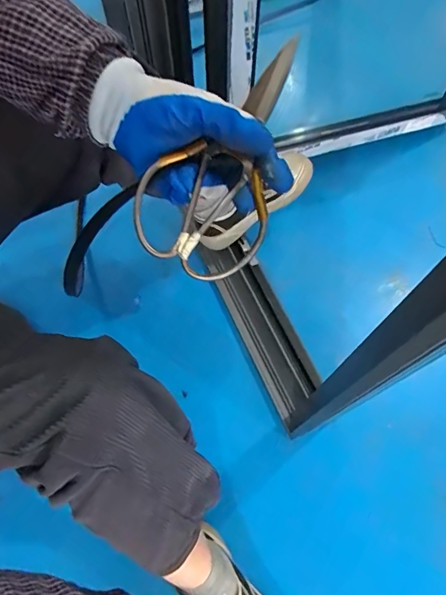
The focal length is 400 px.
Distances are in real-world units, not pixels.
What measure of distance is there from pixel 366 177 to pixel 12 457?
88.8 cm

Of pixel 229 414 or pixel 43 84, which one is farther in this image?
pixel 229 414

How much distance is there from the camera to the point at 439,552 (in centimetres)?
62.1

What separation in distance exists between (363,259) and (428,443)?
1.349 ft

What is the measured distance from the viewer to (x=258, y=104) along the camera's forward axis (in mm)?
328

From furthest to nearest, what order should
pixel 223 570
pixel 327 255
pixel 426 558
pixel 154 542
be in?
pixel 327 255
pixel 426 558
pixel 223 570
pixel 154 542

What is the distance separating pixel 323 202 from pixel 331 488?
1.985 feet

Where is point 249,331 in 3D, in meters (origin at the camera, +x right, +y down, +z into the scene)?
(0.050, 0.063, 0.749)

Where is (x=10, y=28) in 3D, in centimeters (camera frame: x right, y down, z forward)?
(-16.1, -20.4, 30.4)

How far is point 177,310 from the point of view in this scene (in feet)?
2.609

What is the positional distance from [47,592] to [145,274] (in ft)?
1.771

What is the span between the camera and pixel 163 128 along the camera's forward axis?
298mm

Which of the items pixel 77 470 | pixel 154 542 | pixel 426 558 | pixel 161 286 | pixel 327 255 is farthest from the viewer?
pixel 327 255

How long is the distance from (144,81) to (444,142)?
91.8 cm

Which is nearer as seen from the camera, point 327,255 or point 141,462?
point 141,462

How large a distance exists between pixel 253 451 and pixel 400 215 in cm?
63.0

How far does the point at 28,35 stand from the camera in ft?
0.992

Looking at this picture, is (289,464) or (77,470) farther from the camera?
(289,464)

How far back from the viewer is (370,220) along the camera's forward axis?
923 millimetres

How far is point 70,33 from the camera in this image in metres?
0.306

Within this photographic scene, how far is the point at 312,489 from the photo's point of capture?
0.662 metres

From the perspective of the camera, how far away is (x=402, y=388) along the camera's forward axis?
0.628 metres

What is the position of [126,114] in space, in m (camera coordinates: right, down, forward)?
(-0.071, -0.135, 0.297)
